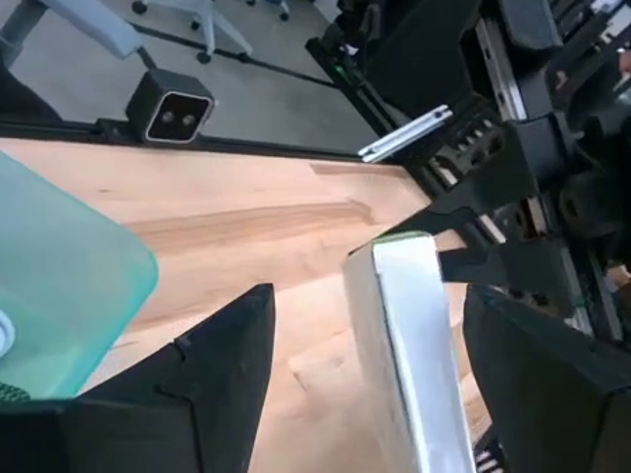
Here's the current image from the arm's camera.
hey which is further back, point (x=296, y=321) or the box at (x=415, y=352)
Use a full sentence. Between point (x=296, y=321) and the box at (x=415, y=352), the greater distance from the camera belongs to point (x=296, y=321).
In this picture, how far from the camera is point (x=272, y=63), in millimetres? Use a full sentence. The z-distance from the camera to point (x=272, y=63) is 2998 mm.
From where the camera is, is point (x=115, y=383) the more distant one compared to point (x=69, y=323)? (yes/no) no
